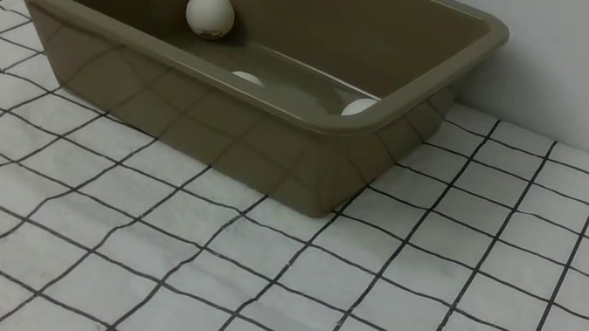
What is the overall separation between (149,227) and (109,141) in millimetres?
104

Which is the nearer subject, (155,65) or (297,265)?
(297,265)

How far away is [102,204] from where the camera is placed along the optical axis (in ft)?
1.648

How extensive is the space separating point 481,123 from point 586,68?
91mm

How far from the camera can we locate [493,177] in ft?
1.833

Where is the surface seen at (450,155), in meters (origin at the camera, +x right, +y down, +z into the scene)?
(0.115, -0.007, 0.577)

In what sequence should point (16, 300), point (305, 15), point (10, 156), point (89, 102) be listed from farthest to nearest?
point (305, 15), point (89, 102), point (10, 156), point (16, 300)

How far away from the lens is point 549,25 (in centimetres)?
57.9

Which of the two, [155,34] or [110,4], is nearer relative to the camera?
[110,4]

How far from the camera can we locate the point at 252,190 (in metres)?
0.520

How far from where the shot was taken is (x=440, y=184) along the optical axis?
544 mm

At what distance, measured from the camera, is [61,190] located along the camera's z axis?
514mm

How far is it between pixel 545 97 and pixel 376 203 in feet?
0.599

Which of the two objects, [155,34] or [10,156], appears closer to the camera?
[10,156]

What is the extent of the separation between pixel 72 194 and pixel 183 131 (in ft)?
0.265

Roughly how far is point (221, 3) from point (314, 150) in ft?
0.873

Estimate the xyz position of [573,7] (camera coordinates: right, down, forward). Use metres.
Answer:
(0.201, -0.115, 0.563)

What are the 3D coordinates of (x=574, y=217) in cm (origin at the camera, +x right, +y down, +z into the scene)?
(19.0, 3.5, 52.4)

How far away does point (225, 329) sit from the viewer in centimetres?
41.6

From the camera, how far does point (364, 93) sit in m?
0.643

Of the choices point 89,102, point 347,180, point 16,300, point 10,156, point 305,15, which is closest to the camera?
point 16,300

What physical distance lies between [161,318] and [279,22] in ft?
1.082

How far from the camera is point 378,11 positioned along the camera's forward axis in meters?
0.617
